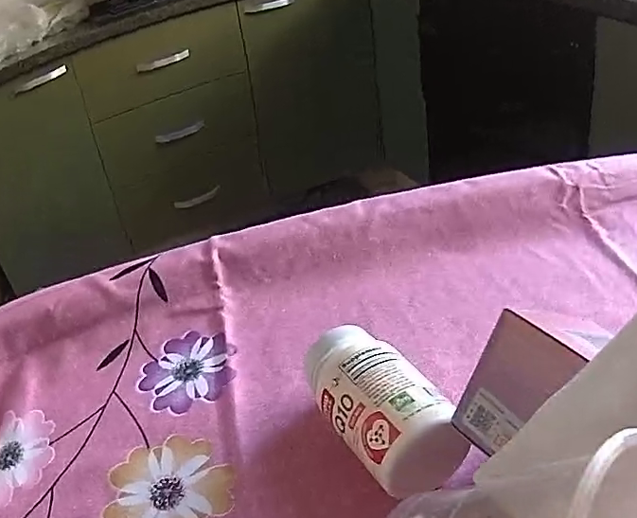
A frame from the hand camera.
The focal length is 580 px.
### From the camera, how far is the surface at 135,247 in centimeters? A rough figure will do.
171

### Say the depth of the surface at 228,138. Answer in centimeters. A rough figure will do.
168

### The surface at 502,29 and the surface at 350,14: which of them is farther from the lens?
surface at 350,14

### In this picture, how far from the camera is the surface at 165,508 in centimeters? A rough figure will do.
26

